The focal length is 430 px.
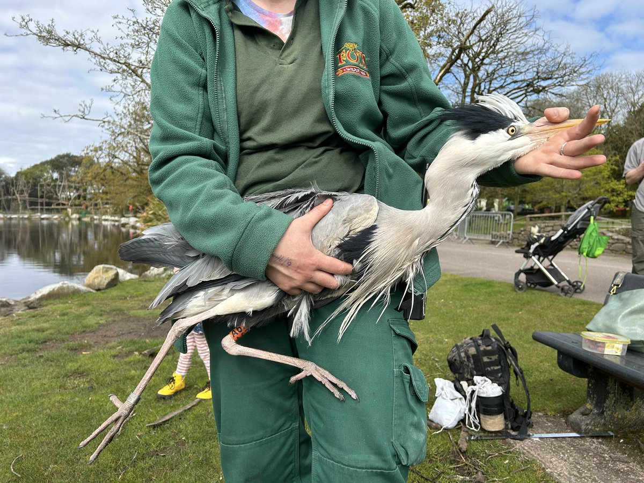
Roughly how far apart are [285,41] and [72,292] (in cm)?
1174

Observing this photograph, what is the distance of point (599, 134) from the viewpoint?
54.2 inches

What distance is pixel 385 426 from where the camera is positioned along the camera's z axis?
149cm

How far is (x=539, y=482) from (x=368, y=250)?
2.48 metres

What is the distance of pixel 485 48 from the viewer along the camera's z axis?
634 inches

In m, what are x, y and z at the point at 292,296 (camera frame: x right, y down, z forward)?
(-0.12, 0.21, 1.66)

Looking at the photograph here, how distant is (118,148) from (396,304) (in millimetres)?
10600

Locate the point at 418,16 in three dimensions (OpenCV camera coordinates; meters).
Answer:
(1.80, -4.18, 7.91)

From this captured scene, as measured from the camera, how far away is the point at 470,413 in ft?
12.2

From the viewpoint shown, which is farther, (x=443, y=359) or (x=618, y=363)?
(x=443, y=359)

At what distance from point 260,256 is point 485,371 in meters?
3.07

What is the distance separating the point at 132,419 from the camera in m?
4.07

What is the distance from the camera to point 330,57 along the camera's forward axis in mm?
1683

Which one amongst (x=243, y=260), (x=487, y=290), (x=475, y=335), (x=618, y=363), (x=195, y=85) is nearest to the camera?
(x=243, y=260)

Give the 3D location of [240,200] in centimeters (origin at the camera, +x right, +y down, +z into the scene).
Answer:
(-29, -14, 152)

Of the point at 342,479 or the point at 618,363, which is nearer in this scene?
the point at 342,479

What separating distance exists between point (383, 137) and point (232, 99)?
754 mm

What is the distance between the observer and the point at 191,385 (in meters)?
4.85

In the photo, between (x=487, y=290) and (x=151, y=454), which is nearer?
(x=151, y=454)

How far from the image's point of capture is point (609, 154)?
27547 mm

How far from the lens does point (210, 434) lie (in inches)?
148

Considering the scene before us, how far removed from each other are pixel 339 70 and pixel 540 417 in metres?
3.67

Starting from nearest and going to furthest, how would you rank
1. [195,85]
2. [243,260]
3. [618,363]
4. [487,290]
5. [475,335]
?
1. [243,260]
2. [195,85]
3. [618,363]
4. [475,335]
5. [487,290]
